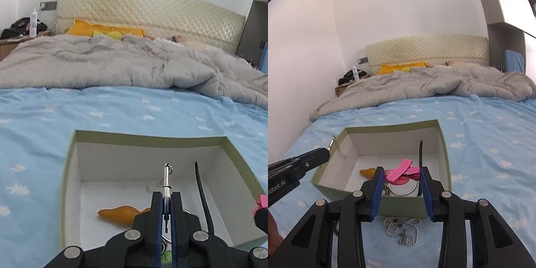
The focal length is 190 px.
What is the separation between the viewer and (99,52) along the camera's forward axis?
78.8cm

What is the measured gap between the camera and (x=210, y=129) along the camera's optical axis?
508 millimetres

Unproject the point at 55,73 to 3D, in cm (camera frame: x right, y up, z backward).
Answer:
(-27.5, 20.9, -61.4)

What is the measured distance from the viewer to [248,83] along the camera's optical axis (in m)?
0.872

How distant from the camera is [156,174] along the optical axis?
1.052 feet

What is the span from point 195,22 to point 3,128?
169.5 centimetres

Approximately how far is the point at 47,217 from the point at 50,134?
0.673 feet

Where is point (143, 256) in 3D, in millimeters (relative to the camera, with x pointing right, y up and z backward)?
(2, -50, -68)

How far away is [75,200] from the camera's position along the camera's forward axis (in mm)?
241

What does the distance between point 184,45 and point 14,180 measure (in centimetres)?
146.4

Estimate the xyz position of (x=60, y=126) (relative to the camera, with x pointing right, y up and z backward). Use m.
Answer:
(-0.173, 0.020, -0.435)

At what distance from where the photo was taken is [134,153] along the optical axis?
284 millimetres

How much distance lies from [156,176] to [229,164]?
0.125 m

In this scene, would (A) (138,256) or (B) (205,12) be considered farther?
(B) (205,12)

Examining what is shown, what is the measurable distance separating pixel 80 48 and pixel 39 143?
64.0 centimetres

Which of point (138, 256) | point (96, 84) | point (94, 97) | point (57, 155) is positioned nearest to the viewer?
point (138, 256)

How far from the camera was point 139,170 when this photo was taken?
1.014ft

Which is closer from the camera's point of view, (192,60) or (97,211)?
(97,211)

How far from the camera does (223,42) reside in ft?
5.192

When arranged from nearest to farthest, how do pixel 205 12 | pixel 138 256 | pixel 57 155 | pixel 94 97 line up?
1. pixel 138 256
2. pixel 57 155
3. pixel 94 97
4. pixel 205 12

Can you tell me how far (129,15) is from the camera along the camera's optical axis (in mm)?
1422

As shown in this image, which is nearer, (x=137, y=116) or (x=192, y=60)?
(x=137, y=116)

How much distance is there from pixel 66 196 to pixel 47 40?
103.0 cm
